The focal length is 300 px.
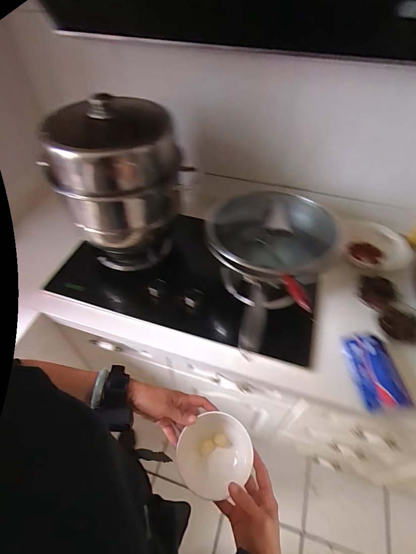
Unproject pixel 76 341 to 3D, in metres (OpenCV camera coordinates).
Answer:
(-0.388, 0.192, 0.887)

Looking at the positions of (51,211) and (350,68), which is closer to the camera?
(350,68)

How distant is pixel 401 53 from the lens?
1.930 ft

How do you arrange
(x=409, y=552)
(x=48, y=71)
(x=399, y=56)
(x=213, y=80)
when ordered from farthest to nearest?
(x=409, y=552) > (x=48, y=71) > (x=213, y=80) > (x=399, y=56)

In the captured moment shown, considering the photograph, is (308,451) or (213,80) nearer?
(213,80)

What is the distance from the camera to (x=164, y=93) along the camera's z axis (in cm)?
90.1

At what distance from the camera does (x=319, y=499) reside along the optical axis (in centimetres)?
117.7

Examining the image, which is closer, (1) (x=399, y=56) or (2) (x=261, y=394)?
(1) (x=399, y=56)

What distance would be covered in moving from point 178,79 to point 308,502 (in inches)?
60.34

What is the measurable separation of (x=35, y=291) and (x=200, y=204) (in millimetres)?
608

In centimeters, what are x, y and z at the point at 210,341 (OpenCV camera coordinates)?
(0.6, 16.1, 74.8)

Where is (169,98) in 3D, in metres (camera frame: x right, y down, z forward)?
(-0.115, -0.541, 0.906)

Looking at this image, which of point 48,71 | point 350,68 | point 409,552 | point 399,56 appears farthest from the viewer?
point 409,552

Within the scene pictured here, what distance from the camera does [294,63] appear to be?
0.689m

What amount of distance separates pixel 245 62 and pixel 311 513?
1.505 metres

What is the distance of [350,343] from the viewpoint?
2.338 ft

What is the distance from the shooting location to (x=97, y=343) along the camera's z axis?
35.07 inches

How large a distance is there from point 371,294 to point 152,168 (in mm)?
689

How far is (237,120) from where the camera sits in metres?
0.894

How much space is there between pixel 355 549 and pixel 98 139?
1546 mm

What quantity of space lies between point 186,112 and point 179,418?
861 millimetres

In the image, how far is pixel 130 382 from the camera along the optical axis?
1.633ft

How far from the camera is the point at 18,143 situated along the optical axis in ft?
3.390
